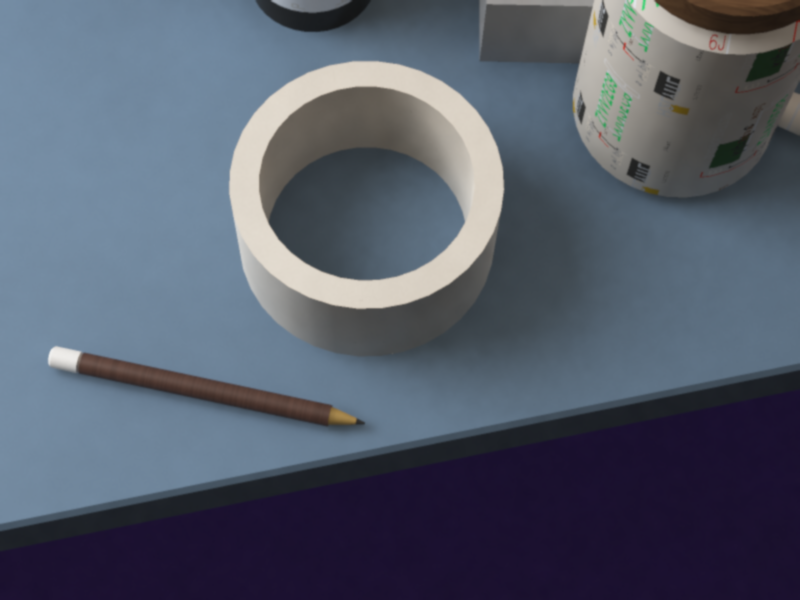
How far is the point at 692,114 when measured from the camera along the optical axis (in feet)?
1.88

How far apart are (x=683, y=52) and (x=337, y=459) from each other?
18.9 centimetres

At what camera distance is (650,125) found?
0.59 metres

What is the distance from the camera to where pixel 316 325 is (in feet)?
1.94

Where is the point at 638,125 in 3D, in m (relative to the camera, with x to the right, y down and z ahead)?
(0.085, -0.062, 0.592)

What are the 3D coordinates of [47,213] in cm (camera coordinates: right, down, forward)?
(-13.4, -3.3, 63.2)

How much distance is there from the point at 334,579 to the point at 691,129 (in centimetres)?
76.1

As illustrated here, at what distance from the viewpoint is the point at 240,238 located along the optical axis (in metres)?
0.58

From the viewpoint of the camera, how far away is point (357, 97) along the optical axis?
1.992 ft

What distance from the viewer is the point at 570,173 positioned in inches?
25.26

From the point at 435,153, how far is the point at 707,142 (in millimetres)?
103

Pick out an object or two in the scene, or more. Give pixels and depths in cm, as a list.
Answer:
- pen (199,388): 59.8 cm

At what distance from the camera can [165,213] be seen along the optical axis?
2.075 feet

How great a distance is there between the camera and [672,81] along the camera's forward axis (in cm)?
55.7

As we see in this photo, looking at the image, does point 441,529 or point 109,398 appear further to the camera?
point 441,529

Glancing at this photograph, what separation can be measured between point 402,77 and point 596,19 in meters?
0.07

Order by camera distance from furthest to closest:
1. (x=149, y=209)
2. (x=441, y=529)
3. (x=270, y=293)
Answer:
(x=441, y=529) > (x=149, y=209) > (x=270, y=293)
